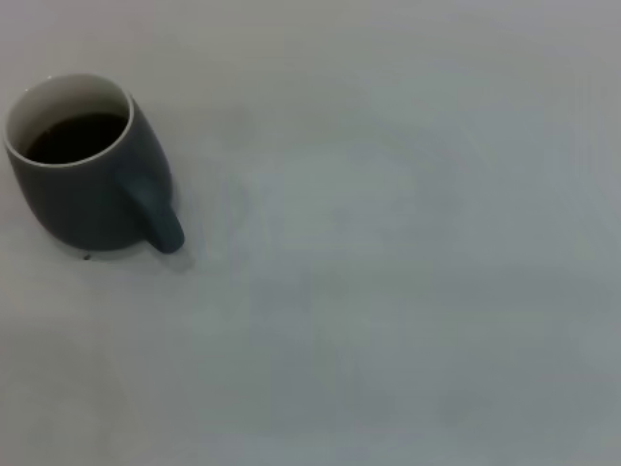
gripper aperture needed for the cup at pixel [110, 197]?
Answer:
Roughly 9.0 cm.
